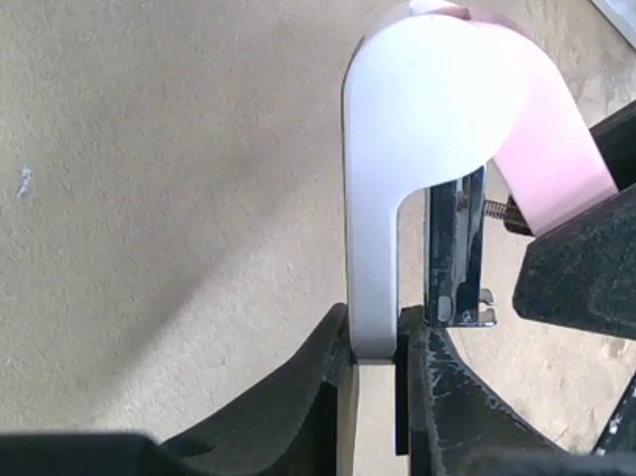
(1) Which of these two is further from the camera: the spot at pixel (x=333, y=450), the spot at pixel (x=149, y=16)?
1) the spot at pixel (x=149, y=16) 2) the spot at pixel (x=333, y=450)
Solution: 1
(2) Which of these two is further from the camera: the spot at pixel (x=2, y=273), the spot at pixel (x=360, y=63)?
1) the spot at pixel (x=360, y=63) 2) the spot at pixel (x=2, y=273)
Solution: 2
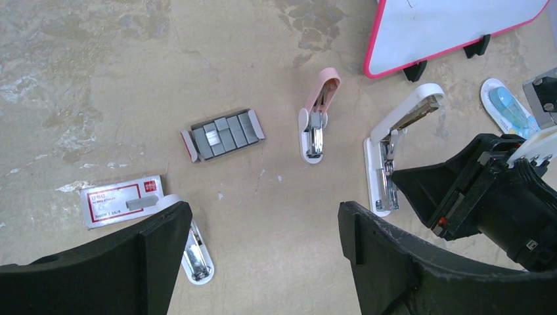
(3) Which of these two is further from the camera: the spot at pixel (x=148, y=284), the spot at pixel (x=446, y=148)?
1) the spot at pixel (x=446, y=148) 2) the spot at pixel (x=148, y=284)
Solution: 1
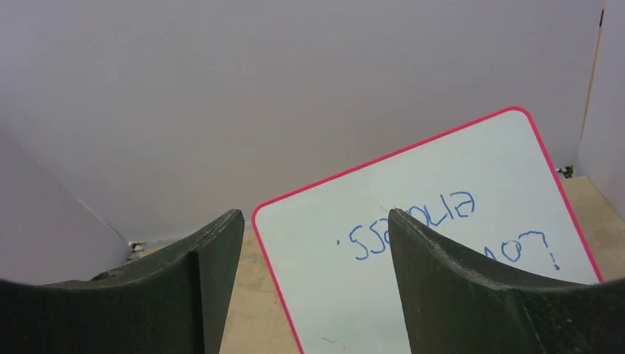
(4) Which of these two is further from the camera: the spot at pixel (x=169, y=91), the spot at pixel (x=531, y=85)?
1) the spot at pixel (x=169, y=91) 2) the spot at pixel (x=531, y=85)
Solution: 1
